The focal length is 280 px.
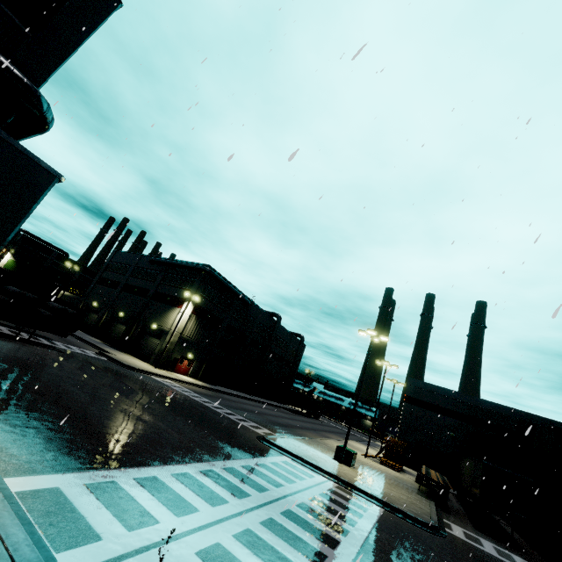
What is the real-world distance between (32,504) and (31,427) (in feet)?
12.9

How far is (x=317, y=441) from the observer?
2691 centimetres

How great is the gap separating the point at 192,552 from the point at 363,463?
76.5 ft

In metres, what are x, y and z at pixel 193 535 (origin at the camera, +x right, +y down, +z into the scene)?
(-1.95, 5.69, 6.29)

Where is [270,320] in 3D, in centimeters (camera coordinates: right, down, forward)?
(-202, 799, 5622)

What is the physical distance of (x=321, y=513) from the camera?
34.3ft

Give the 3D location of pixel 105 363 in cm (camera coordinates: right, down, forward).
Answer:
(-1566, 734, 2512)

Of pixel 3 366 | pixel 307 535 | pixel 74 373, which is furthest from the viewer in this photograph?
pixel 74 373

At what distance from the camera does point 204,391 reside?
33188mm

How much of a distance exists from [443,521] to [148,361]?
33.6 meters

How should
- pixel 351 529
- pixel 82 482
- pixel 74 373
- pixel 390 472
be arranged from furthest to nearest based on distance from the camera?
pixel 390 472
pixel 74 373
pixel 351 529
pixel 82 482

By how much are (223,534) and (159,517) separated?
5.21 ft

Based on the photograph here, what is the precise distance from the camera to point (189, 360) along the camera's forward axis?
130 ft

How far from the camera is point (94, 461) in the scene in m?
7.73

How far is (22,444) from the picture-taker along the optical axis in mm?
7152

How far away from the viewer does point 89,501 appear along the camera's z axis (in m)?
6.01

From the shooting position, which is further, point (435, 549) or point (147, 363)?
point (147, 363)

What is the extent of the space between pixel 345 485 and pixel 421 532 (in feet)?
12.9

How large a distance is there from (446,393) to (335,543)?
1410 inches

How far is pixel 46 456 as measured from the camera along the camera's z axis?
23.2 feet

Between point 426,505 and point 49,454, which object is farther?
point 426,505

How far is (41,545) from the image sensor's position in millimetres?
4434

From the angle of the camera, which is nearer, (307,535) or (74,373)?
(307,535)
